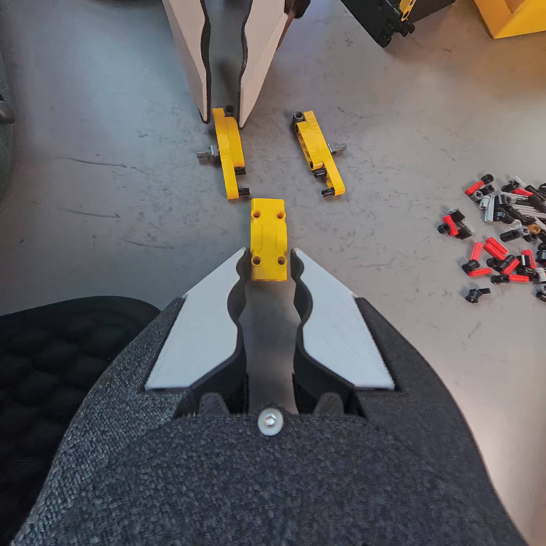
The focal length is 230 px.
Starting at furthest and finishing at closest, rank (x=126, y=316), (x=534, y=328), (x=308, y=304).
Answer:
(x=534, y=328) → (x=126, y=316) → (x=308, y=304)

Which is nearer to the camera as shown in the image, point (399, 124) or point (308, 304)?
point (308, 304)

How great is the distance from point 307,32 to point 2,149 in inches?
9.69

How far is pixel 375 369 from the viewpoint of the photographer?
0.07 metres

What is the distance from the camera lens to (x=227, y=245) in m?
0.16

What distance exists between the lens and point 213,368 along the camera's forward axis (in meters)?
0.07

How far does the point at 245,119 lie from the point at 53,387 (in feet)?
0.64

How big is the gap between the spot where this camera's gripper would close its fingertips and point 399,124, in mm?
157

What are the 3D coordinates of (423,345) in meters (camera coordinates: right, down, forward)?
(0.103, 0.049, 0.156)

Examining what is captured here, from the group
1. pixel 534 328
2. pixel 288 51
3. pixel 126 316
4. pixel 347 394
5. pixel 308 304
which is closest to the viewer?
pixel 347 394

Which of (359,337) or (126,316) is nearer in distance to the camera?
(359,337)

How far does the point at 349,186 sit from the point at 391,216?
39 mm

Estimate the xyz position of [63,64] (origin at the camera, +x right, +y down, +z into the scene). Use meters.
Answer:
(-0.154, -0.152, 0.168)

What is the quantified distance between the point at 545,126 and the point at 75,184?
1.274ft

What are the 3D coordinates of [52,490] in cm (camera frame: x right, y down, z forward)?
(-4.3, 4.2, 4.5)

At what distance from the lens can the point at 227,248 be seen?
155 mm

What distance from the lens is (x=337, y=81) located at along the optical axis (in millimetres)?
192

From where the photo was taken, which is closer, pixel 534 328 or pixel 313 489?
pixel 313 489

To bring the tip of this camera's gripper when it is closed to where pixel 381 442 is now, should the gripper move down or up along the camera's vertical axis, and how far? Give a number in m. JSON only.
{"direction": "down", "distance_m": 0.050}

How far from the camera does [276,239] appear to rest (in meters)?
0.15

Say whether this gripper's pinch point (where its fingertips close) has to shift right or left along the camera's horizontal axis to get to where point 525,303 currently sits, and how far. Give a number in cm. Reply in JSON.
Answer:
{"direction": "right", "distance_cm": 18.8}

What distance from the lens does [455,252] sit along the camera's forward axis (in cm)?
17.3

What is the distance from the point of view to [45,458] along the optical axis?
0.10 m

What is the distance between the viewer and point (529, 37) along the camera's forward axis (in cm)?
22.7

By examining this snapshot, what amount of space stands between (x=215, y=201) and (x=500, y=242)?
0.22m

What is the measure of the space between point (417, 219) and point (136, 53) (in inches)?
9.86

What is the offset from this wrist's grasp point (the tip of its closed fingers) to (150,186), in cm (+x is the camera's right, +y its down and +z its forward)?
(-8.5, -4.5, 0.5)
